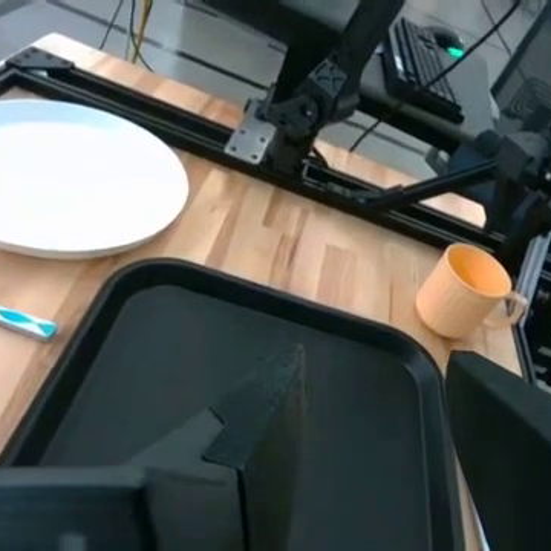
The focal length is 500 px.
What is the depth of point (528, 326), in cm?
85.2
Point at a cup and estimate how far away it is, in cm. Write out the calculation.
Pixel: (466, 290)
Endpoints: (447, 337), (498, 261)
Apparent size = √((498 − 447)² + (337 − 261)²) = 92 px
Real size ≈ 11.2 cm
Depth = focal length × real size ÷ apparent size = 500 × 11.2 ÷ 92 = 60.9 cm
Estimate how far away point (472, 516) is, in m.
0.46
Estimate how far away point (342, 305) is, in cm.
59.4
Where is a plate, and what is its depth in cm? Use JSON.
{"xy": [43, 173], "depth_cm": 56.1}
